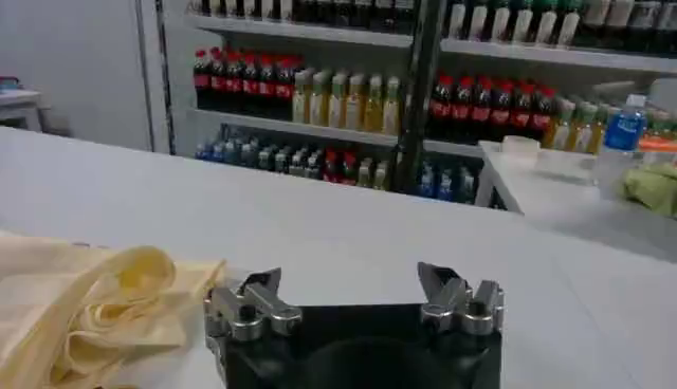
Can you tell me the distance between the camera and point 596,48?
3.877 ft

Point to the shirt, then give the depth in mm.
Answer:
[90,301], 252 mm

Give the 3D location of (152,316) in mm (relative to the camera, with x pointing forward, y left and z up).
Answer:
(292, 160, -97)

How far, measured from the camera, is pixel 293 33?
128.1cm

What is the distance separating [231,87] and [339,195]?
1008mm

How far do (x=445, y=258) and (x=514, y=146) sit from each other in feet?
2.273

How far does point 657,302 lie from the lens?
0.411 m

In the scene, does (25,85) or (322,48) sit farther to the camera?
(25,85)

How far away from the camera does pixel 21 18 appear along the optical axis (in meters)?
2.120

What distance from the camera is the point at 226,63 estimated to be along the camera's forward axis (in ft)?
4.549

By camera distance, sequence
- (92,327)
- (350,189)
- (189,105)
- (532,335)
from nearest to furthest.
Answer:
(92,327) → (532,335) → (350,189) → (189,105)

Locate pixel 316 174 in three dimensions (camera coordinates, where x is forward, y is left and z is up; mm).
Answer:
(1446, 107, 108)

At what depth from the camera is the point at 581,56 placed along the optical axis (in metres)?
1.145

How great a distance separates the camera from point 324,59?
1.605m

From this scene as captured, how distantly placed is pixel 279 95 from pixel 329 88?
0.649ft

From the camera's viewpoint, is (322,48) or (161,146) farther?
(161,146)

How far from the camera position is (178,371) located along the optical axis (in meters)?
0.270

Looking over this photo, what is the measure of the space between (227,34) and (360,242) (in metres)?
1.541
